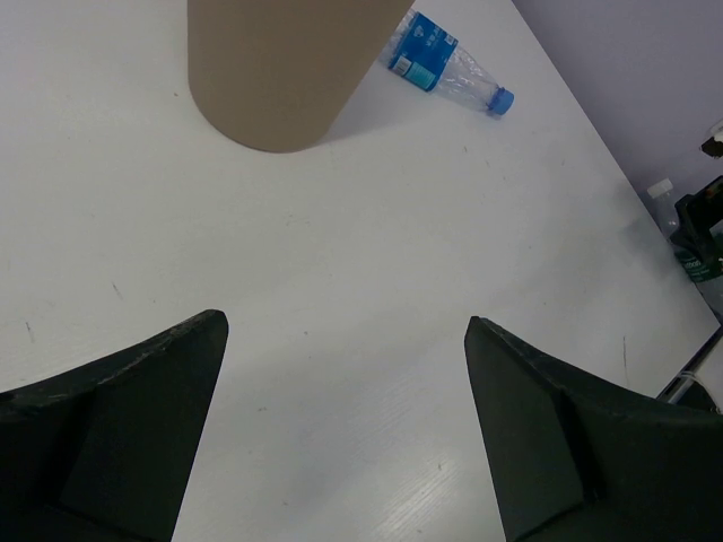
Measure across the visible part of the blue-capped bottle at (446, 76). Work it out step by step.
Actual size ≈ 6.8 cm
Endpoints: (436, 93), (465, 50)
Apparent size = √((465 - 436)² + (93 - 50)²) = 52 px
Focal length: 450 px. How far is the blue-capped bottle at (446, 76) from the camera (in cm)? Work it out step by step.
Distance from the camera = focal length · actual size / apparent size = 450 · 6.8 / 52 = 58.8 cm
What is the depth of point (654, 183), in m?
0.707
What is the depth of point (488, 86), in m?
0.599
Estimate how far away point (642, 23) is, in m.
0.650
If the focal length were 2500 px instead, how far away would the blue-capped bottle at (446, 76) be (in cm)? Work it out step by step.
Distance from the camera = focal length · actual size / apparent size = 2500 · 6.8 / 52 = 326.9 cm
